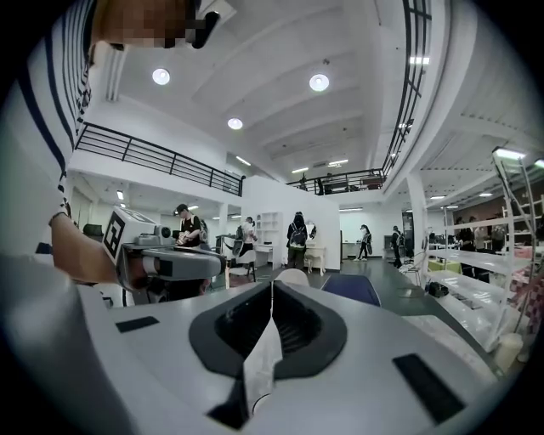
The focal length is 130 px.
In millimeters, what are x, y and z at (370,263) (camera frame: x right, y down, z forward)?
(3480, 1651, 3786)

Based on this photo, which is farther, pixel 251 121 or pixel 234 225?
pixel 234 225

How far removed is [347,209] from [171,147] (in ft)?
23.430

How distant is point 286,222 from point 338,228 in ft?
5.349

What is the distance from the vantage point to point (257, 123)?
4802mm

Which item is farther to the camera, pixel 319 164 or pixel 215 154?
pixel 319 164

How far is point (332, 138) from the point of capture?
5268mm

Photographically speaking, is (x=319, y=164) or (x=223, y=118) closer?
(x=223, y=118)

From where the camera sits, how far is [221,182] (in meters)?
4.878

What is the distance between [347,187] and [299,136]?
3.232 metres

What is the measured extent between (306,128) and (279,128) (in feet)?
3.995

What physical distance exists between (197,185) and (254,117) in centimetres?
359.0

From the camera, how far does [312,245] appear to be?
11.989ft

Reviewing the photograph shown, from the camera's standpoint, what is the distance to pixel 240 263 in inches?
101.54

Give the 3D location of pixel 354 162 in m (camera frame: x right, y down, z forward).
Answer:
(5.101, -3.414, 6.808)

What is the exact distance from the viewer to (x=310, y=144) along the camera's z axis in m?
5.847

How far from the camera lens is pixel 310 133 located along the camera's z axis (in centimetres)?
522.1

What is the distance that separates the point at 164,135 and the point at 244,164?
4.247 m

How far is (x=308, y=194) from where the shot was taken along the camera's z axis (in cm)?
389.8

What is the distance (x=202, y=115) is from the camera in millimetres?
3887

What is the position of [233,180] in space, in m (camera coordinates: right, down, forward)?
(-1.760, -1.663, 5.487)
